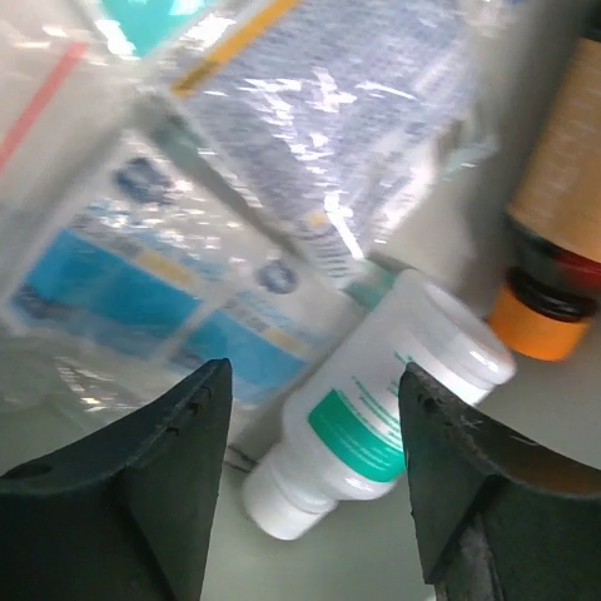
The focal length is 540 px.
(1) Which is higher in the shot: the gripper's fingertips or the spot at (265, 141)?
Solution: The spot at (265, 141).
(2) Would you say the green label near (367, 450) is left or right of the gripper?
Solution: Right.
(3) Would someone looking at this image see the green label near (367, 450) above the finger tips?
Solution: No.
